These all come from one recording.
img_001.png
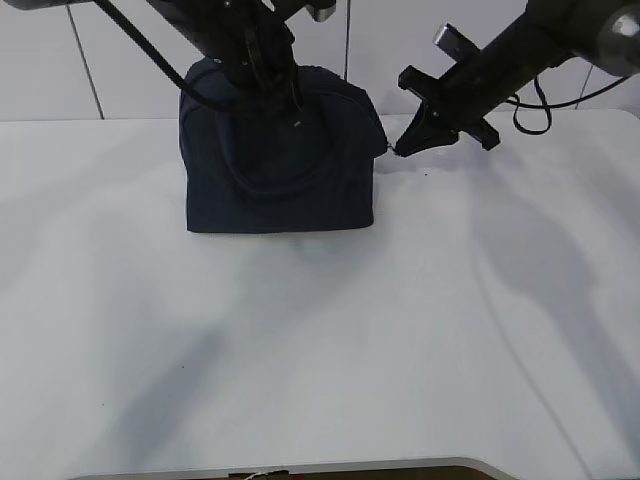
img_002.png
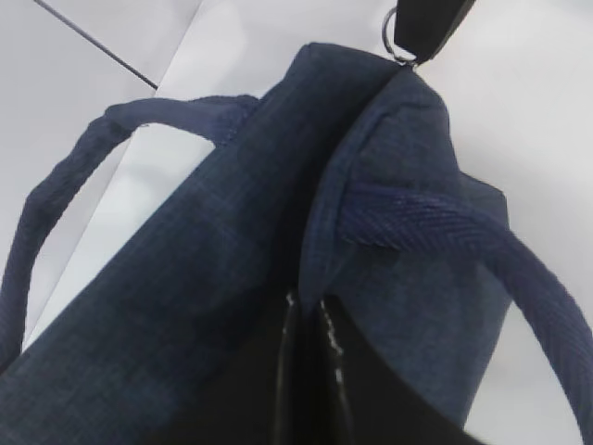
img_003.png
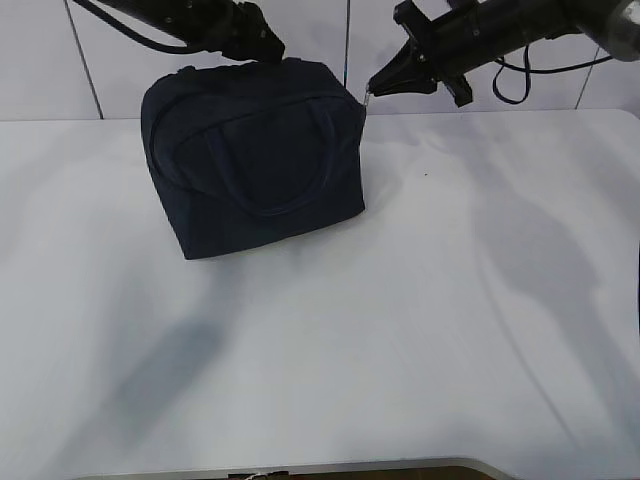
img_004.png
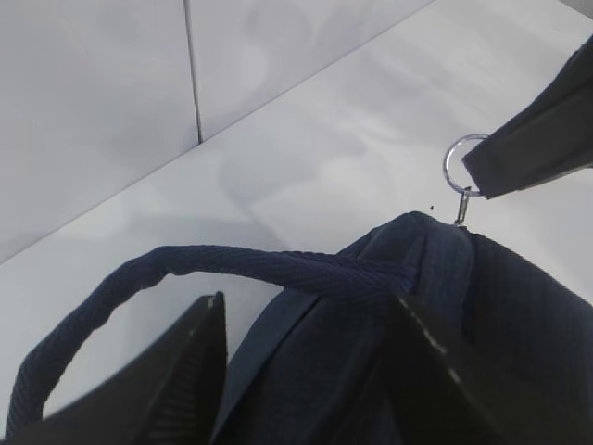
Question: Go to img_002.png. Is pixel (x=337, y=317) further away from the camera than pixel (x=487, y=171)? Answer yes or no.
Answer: No

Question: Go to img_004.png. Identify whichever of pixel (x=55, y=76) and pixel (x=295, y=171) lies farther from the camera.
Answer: pixel (x=295, y=171)

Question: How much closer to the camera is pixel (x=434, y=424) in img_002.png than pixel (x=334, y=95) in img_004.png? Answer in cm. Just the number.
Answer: 40.2

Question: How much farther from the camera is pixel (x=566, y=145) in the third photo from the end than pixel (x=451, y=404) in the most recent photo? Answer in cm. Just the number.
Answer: 16.7

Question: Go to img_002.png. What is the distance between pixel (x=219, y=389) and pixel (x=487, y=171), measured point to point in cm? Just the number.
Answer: 22.9

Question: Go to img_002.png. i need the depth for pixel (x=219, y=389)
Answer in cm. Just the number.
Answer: 8.1

